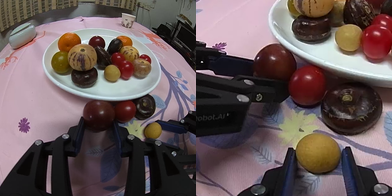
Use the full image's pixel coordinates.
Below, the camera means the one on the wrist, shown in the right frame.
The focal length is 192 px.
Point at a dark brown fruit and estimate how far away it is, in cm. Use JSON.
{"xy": [350, 108], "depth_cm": 12.8}
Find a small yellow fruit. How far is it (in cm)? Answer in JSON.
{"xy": [318, 153], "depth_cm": 11.2}
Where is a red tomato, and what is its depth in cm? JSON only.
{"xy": [307, 85], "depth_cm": 13.9}
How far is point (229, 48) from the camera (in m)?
0.220
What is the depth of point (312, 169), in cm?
11.4
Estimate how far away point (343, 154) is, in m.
0.116
